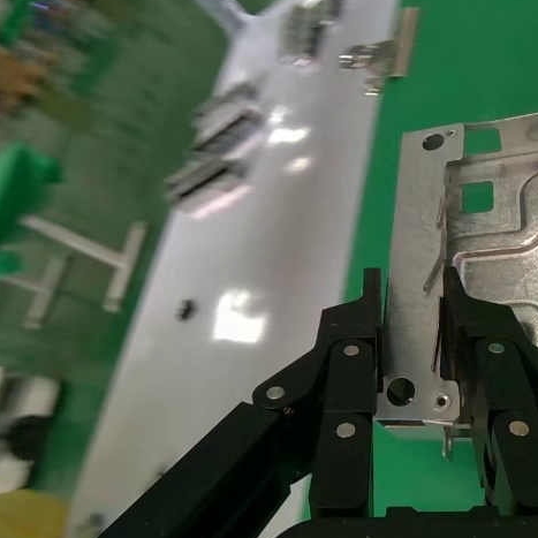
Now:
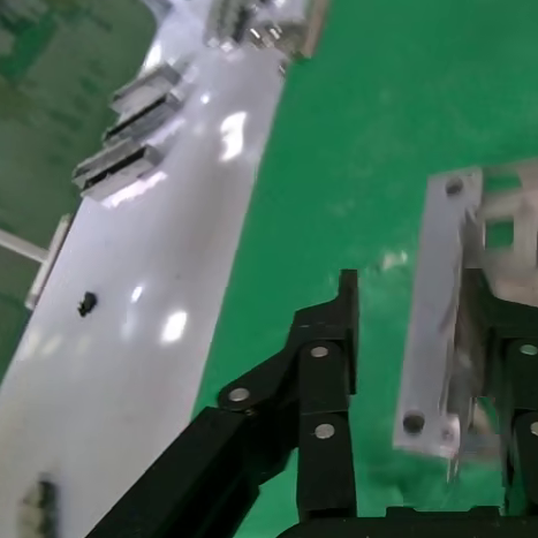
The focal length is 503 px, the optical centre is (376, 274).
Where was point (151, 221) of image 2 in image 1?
[241, 232]
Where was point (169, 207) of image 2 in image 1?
[258, 219]
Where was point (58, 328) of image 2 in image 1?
[158, 333]
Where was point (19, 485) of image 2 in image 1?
[139, 474]
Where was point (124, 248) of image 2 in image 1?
[217, 257]
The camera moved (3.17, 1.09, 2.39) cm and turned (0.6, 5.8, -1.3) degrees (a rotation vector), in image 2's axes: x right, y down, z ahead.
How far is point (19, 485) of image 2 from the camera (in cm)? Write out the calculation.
In image 1: (139, 474)
Lens distortion: too large to triangulate
Estimated depth: about 47.1 cm
